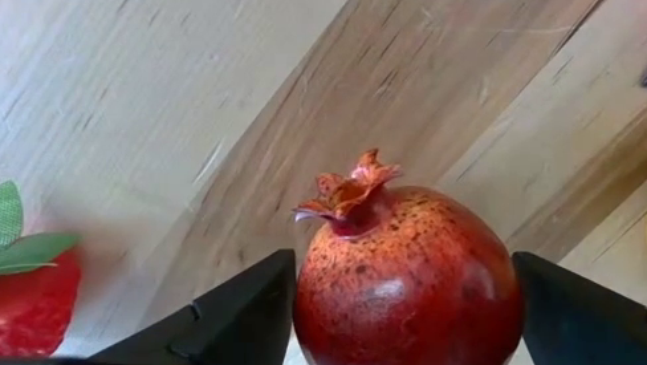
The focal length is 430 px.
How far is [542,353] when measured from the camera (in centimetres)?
8.4

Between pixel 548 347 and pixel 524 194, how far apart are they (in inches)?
1.58

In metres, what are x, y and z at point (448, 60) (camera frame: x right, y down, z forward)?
(0.029, -0.028, 0.097)

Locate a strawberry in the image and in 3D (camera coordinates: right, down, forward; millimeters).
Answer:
(3,293), at (-66, 23, 94)

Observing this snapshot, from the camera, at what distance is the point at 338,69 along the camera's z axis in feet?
0.319

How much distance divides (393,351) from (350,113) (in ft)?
0.176

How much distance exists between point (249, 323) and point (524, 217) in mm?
76

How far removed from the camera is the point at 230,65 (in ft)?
0.318

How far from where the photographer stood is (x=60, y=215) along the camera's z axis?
107 mm

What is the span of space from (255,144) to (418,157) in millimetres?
39

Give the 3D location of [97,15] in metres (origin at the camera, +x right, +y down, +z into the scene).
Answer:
(-0.046, -0.034, 0.094)

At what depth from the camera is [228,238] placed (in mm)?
110

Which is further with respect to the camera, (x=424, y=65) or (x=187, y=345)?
(x=424, y=65)

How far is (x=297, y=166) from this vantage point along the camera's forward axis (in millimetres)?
104

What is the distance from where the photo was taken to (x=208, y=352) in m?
0.062

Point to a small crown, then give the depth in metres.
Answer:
[355, 197], 0.081 metres

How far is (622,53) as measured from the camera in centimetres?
9.6

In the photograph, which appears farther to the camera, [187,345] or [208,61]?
[208,61]
